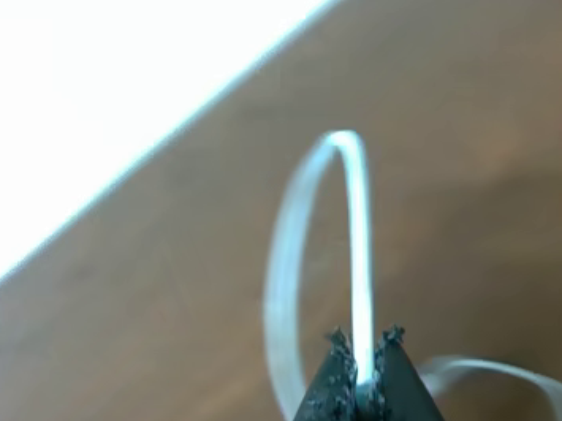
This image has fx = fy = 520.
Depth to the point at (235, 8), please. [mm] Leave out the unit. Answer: 549
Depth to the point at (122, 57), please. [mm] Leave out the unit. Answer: 535
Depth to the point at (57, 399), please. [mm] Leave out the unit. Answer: 416
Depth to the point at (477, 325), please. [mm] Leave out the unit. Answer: 256
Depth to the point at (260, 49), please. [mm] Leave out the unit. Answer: 572
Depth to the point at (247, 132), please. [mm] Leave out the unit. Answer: 488
